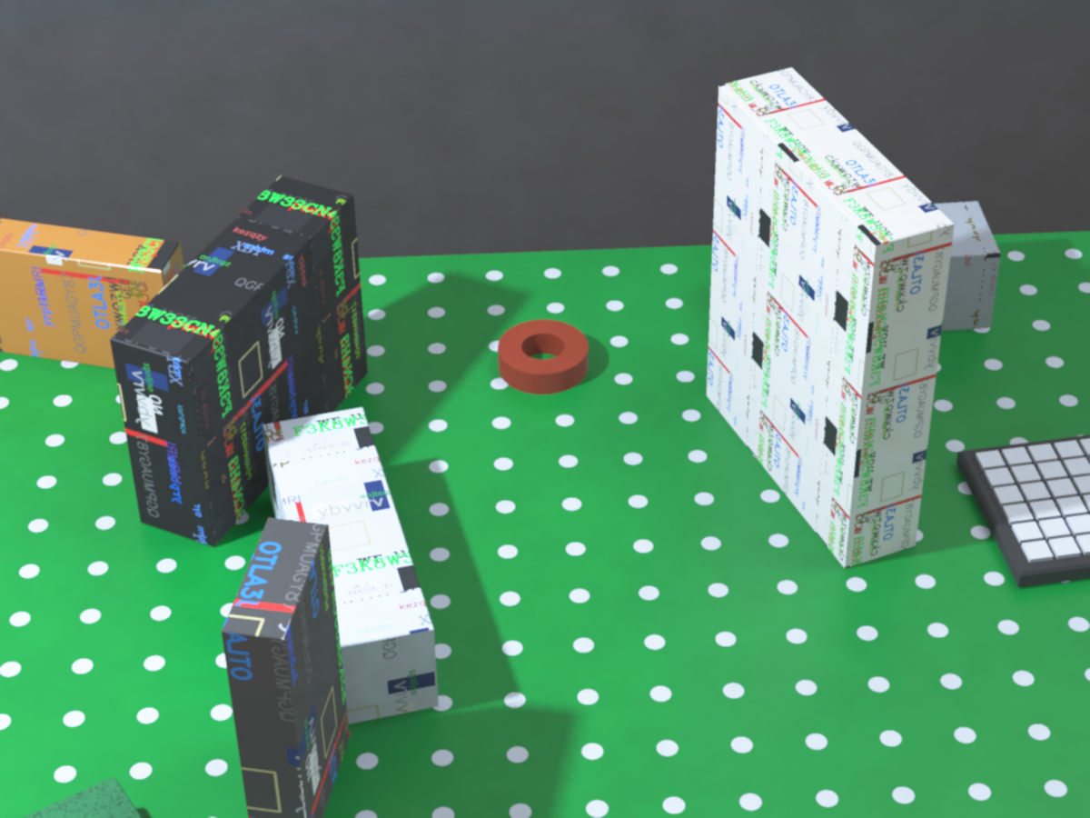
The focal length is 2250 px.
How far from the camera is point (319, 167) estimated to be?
2.009 meters

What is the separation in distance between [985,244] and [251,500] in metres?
0.575

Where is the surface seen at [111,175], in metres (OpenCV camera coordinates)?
(-0.387, -0.208, 2.004)

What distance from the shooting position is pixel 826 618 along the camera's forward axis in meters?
1.465

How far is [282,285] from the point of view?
1514 millimetres

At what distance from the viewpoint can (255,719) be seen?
4.103 ft

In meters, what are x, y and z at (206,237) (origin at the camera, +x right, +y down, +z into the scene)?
(-0.309, -0.156, 2.050)

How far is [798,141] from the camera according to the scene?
1427 millimetres

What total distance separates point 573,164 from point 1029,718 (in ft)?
2.616

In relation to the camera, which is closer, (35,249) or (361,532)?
(361,532)

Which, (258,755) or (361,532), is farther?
(361,532)

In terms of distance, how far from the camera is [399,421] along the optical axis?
5.345 ft

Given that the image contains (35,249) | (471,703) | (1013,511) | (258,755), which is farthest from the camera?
(35,249)

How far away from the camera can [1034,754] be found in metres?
1.370

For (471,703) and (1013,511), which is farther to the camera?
(1013,511)

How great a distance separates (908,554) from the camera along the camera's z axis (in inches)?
59.49

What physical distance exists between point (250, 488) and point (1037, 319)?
2.016ft

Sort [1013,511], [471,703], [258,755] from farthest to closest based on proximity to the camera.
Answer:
[1013,511] → [471,703] → [258,755]

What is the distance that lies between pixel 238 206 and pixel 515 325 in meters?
0.446

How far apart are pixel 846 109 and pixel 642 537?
2.033 feet

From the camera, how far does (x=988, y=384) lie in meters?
1.653

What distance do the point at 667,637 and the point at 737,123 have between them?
0.339 m

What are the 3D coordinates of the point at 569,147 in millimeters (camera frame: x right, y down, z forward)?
(22, -233, 2008)
